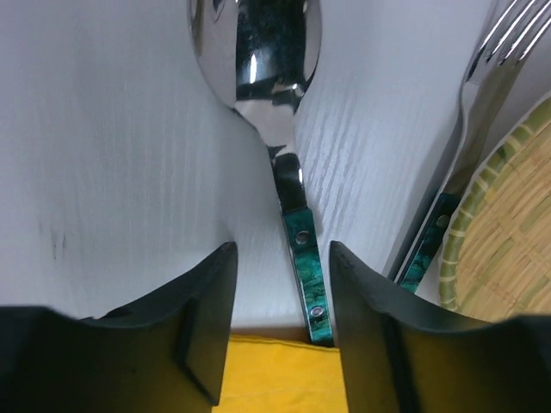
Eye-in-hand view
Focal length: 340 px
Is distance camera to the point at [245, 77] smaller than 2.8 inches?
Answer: no
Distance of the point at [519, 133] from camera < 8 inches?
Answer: yes
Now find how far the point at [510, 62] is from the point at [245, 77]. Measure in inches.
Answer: About 4.3 inches.
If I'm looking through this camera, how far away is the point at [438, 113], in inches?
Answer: 5.5 inches.
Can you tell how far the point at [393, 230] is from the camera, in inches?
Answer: 6.4 inches or so.
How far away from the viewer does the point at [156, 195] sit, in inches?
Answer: 5.2 inches from the camera.
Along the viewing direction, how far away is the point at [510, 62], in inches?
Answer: I'd say 5.4 inches.
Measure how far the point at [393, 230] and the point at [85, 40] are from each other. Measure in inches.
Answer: That's roughly 5.7 inches.
